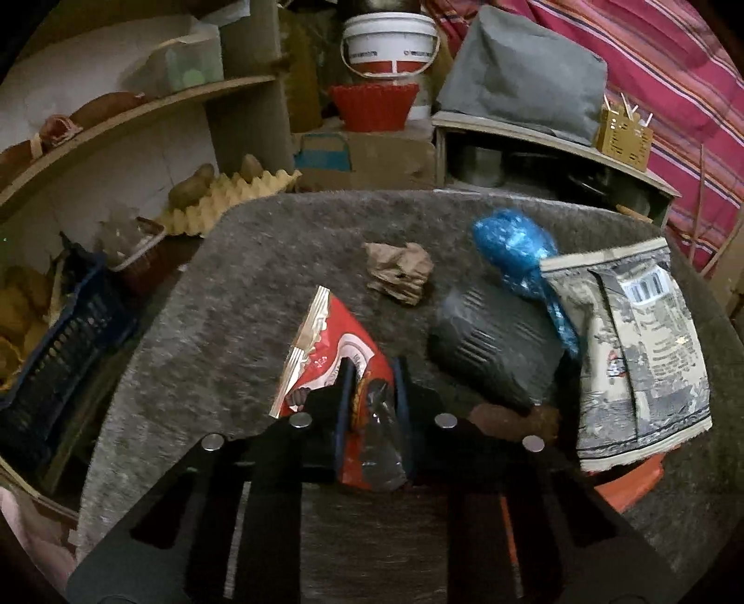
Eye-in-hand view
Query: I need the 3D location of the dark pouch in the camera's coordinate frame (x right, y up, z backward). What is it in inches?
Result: (2.5, -1.0, -5.4)
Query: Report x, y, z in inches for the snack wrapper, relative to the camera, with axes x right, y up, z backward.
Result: (-0.7, -1.0, -5.2)
